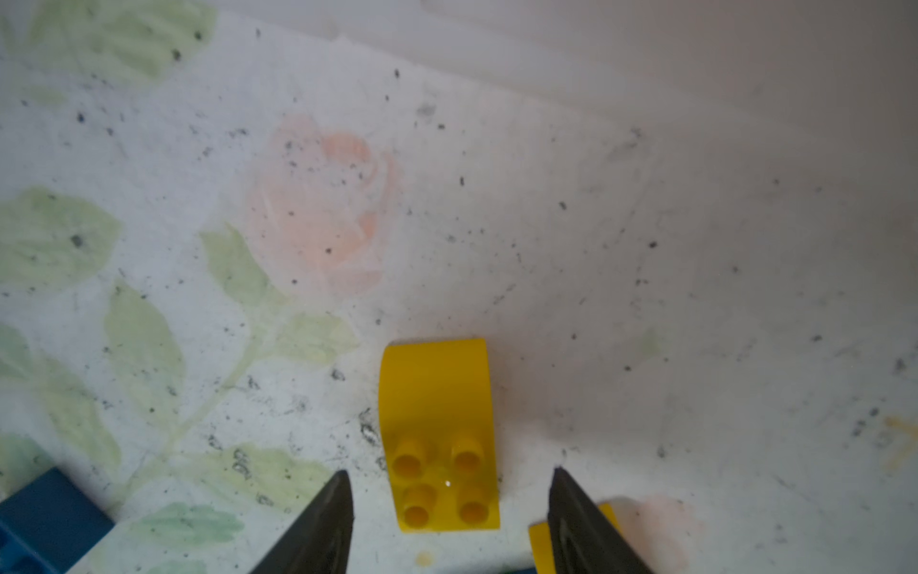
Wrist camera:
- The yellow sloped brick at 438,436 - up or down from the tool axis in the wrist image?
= up
